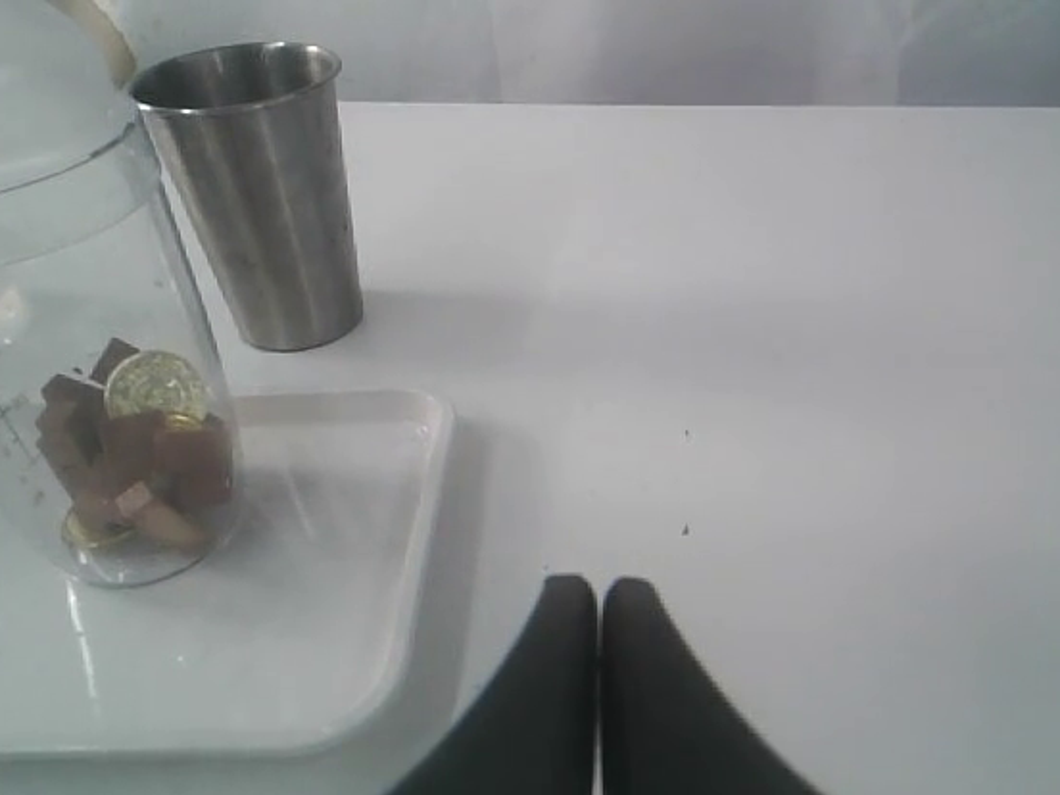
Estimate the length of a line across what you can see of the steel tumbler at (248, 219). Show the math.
Physical size ≈ 14.3 cm
Edges: (232, 44), (260, 348)
Apparent size = √((260 − 232)² + (348 − 44)²) = 305 px
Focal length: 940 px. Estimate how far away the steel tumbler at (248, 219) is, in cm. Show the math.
Distance from the camera = focal length × physical size ÷ apparent size = 940 × 14.3 ÷ 305 = 44.1 cm
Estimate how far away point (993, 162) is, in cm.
61.0
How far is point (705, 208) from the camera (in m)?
0.579
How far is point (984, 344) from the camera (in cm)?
44.3
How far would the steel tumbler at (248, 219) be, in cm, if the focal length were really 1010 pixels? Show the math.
Distance from the camera = focal length × physical size ÷ apparent size = 1010 × 14.3 ÷ 305 = 47.4 cm
